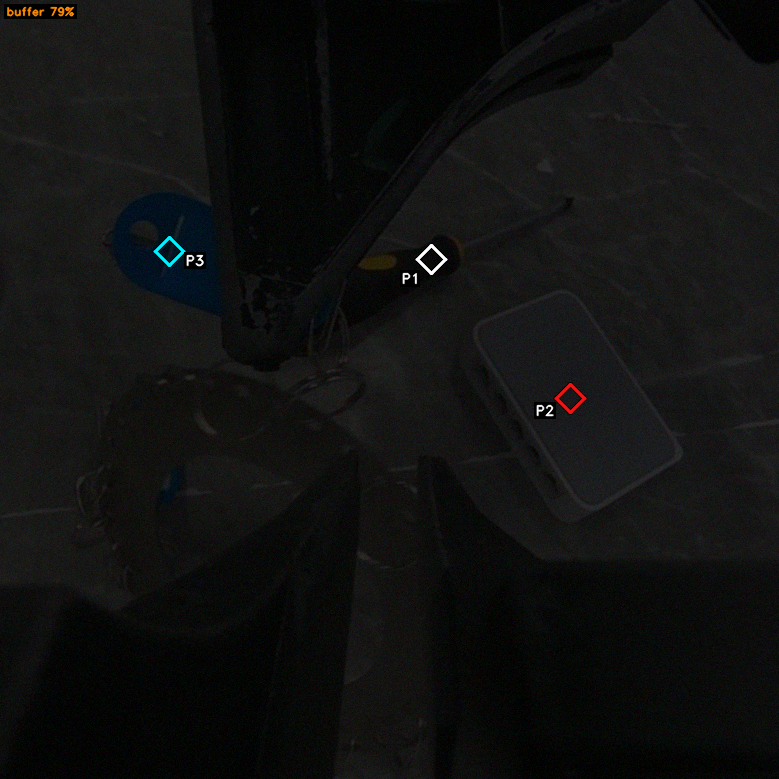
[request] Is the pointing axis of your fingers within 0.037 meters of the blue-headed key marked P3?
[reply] no
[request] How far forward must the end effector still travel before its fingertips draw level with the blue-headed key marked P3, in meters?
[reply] 0.037 meters from the fingertips.
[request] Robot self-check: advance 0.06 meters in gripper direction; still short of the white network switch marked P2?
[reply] yes
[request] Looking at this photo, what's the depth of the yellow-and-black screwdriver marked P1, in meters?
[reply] I'd say 0.351 meters.
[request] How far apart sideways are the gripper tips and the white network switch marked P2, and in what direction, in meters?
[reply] It's 0.078 meters right.
